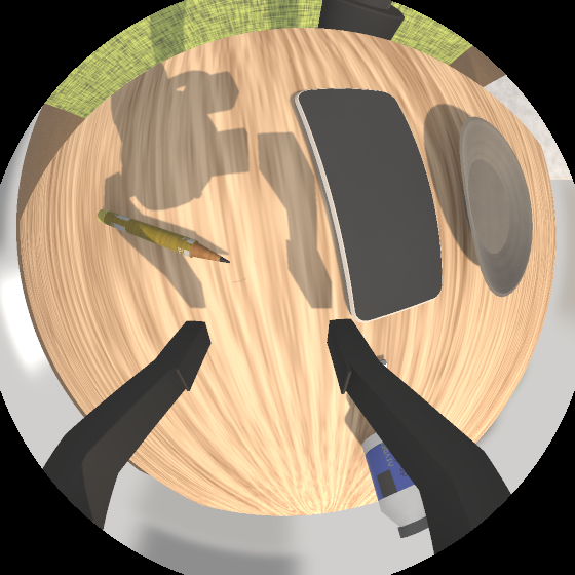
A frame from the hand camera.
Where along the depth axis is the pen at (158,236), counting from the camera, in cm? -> 8.5
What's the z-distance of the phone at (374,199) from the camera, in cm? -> 8.2
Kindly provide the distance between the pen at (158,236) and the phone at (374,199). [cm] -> 11.5
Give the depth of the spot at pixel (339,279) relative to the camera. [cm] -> 10.1
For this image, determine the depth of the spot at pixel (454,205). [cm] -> 8.7
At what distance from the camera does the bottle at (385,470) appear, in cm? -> 9.8
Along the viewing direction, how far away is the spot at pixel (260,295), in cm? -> 10.3
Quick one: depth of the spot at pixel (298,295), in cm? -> 10.3
